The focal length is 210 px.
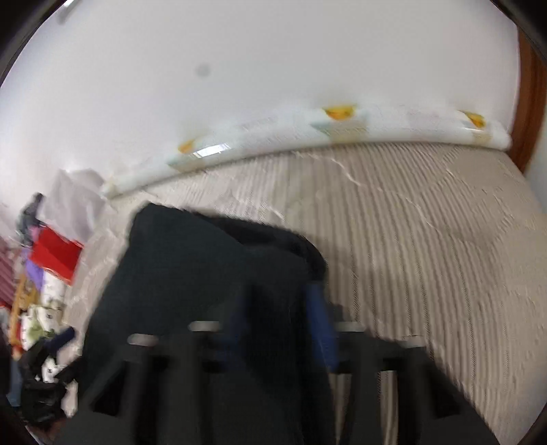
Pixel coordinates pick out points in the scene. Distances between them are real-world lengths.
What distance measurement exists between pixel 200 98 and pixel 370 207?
0.925ft

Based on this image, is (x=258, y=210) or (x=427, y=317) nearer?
(x=427, y=317)

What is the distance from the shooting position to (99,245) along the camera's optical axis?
0.971 ft

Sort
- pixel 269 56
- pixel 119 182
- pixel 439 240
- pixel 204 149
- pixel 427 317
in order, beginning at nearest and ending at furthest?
pixel 427 317 → pixel 439 240 → pixel 269 56 → pixel 204 149 → pixel 119 182

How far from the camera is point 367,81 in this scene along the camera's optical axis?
21.2 centimetres

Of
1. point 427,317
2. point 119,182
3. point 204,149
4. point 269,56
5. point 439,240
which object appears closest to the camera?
point 427,317

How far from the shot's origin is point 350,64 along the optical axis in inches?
7.77

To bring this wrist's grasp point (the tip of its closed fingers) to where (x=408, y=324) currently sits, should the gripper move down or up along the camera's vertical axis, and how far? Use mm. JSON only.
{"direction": "down", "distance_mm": 30}

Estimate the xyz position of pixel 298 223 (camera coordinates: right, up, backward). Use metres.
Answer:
(0.023, 0.010, -0.206)

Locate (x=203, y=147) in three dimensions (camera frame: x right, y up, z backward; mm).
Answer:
(-111, 135, -294)

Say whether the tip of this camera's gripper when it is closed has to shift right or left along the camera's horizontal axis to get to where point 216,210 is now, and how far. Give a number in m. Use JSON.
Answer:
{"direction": "left", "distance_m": 0.072}

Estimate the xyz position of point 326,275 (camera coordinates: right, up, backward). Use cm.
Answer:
(4.2, -3.4, -16.6)

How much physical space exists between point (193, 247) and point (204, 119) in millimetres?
231

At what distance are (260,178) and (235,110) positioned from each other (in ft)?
0.404

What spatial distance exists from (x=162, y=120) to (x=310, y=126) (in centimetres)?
24.6

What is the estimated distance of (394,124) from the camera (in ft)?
0.732

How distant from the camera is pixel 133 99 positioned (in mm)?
242

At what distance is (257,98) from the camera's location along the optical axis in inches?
10.08

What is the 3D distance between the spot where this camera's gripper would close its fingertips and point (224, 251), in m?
0.052

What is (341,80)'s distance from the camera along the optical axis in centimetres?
22.0

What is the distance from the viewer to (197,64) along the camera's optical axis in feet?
0.689

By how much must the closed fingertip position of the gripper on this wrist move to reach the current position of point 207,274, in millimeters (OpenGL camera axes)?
(-52, 7, -19)

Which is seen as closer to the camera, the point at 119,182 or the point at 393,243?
the point at 393,243

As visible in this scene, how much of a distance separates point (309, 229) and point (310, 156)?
0.118 metres

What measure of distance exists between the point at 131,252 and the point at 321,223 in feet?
0.669

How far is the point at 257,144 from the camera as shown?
0.274 metres

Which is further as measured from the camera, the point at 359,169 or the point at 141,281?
the point at 359,169
